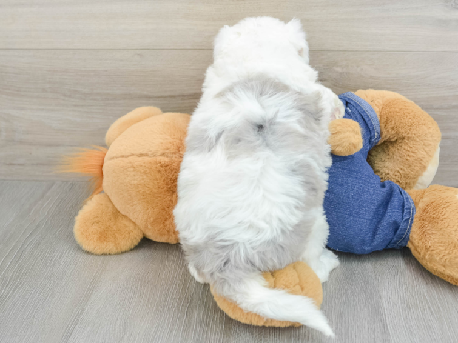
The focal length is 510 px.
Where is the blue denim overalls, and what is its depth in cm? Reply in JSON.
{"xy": [364, 195], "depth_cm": 50.6}
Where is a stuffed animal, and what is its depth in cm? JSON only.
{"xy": [352, 196], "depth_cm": 50.5}
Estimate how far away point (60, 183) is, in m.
0.70
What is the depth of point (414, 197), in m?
0.53
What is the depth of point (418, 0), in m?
0.57
